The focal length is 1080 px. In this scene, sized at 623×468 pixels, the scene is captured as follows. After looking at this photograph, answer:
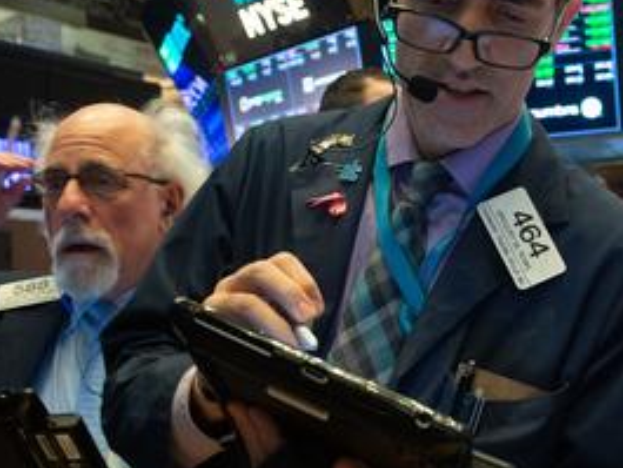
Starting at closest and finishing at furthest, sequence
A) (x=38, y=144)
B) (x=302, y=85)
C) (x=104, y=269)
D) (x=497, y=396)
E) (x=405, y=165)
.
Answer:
(x=497, y=396) < (x=405, y=165) < (x=104, y=269) < (x=38, y=144) < (x=302, y=85)

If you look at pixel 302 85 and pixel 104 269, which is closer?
pixel 104 269

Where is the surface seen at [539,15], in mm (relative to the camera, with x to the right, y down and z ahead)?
(291, -278, 1371)

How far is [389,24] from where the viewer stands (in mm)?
1438

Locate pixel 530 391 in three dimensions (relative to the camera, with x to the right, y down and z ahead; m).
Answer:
(0.25, 0.18, 1.22)

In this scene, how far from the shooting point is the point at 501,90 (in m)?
1.37

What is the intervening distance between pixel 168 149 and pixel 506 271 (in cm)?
116

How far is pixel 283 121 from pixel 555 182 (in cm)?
41

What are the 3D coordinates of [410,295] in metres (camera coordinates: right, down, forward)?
(0.12, 0.07, 1.32)

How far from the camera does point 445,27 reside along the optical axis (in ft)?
4.43

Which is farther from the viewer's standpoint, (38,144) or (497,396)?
(38,144)

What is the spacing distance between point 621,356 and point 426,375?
239 mm

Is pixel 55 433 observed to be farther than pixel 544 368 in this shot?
Yes

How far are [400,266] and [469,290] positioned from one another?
0.33 feet

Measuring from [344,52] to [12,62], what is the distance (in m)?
6.06

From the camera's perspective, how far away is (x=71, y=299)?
82.8 inches

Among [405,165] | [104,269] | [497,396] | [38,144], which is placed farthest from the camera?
[38,144]

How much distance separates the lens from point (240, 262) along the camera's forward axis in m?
1.44

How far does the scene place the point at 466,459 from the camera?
2.98 ft

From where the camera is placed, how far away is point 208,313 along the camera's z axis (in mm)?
998

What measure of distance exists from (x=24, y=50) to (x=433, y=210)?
8949mm

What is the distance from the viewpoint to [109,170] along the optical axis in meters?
2.20

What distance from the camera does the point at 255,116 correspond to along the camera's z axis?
15.9 feet
